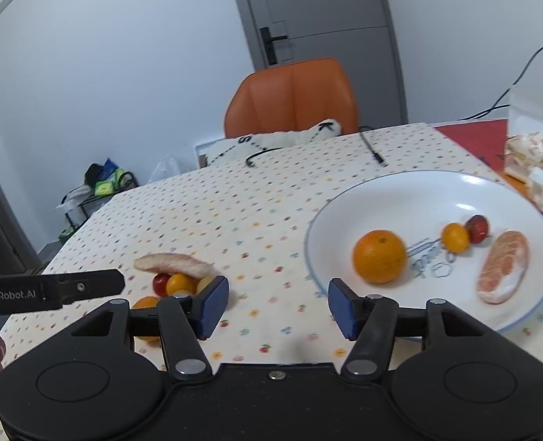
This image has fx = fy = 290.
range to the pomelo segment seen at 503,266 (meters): 0.155
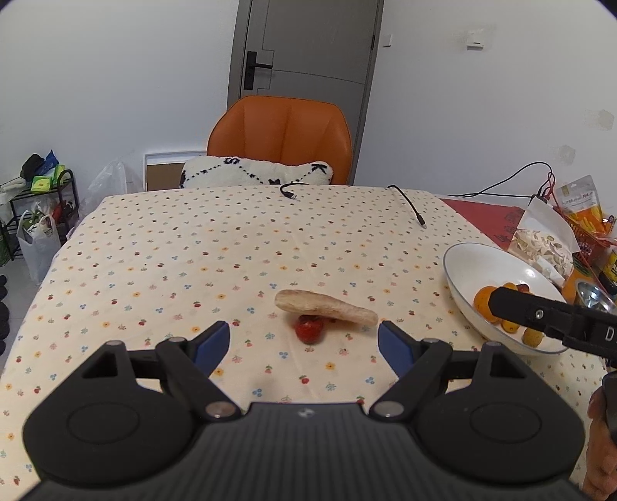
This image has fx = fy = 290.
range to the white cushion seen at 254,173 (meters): 0.846
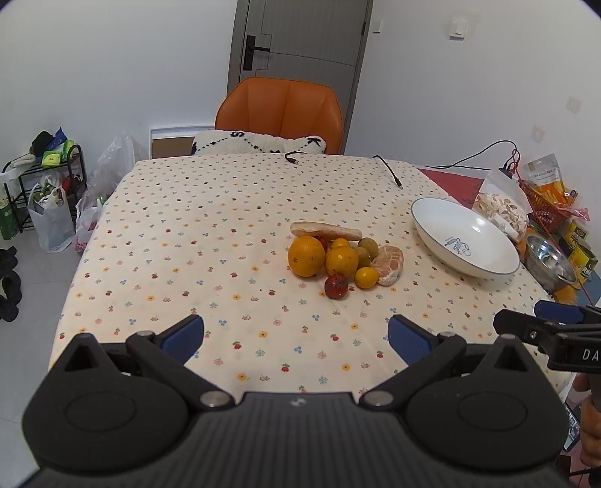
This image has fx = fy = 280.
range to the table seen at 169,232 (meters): 0.342
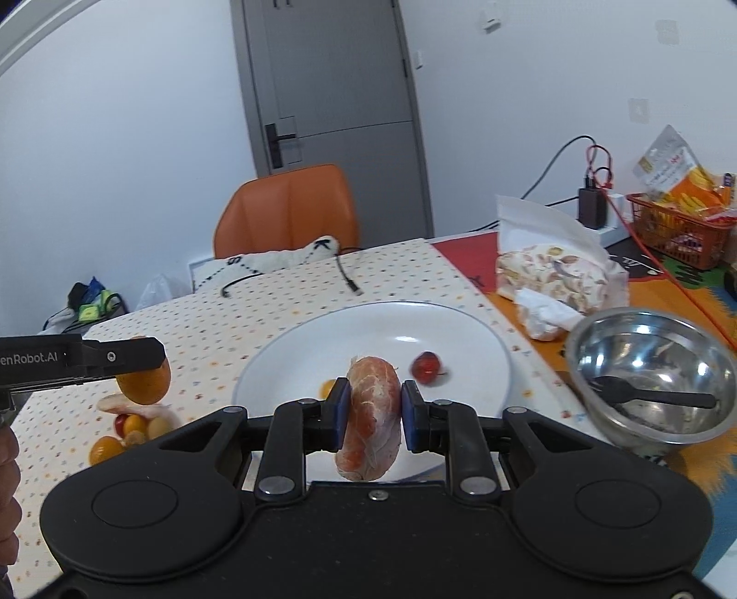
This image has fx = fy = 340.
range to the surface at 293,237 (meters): 1.016
